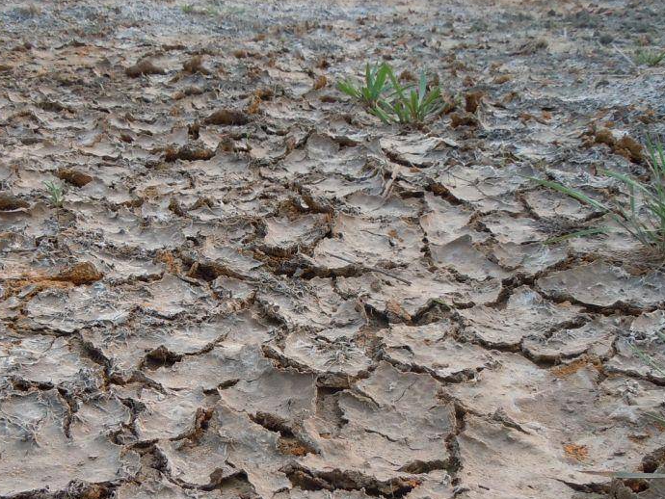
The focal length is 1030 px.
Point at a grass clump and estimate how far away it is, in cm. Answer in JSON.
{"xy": [394, 95], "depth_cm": 123.6}
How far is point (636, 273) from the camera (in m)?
0.922
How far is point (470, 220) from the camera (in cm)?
101.4
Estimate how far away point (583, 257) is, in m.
0.946
